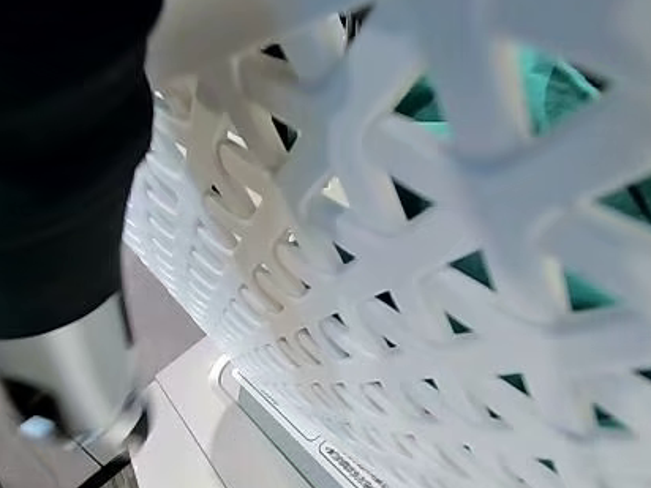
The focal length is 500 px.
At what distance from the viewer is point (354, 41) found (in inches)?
2.59

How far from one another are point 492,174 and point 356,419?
11.6cm

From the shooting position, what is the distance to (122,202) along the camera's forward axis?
0.08 m

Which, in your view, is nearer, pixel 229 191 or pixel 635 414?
pixel 635 414

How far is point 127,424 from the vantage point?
142 mm

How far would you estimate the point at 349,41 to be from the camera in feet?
0.22

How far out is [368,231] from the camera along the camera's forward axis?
0.09 meters

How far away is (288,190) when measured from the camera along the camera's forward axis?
3.70 inches

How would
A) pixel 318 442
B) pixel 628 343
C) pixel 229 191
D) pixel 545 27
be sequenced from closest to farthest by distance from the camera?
pixel 545 27 → pixel 628 343 → pixel 229 191 → pixel 318 442

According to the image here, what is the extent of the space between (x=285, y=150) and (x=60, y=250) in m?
0.04

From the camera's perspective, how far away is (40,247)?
0.234 feet

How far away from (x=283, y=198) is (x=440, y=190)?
3.5 centimetres

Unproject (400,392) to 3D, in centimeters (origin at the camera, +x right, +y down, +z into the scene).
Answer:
(1.8, 3.7, 12.2)

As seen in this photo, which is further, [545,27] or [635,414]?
[635,414]

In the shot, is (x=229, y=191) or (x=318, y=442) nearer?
(x=229, y=191)

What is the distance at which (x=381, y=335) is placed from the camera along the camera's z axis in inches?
4.22

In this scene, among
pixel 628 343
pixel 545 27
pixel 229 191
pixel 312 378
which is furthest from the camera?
pixel 312 378

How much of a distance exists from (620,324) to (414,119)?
0.04m

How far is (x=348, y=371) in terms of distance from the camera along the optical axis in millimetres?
134

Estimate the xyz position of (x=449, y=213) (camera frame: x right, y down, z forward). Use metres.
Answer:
(0.017, -0.004, 0.072)

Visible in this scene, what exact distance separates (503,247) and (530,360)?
0.03m

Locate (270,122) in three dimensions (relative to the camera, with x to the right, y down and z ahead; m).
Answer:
(-0.009, -0.020, 0.088)
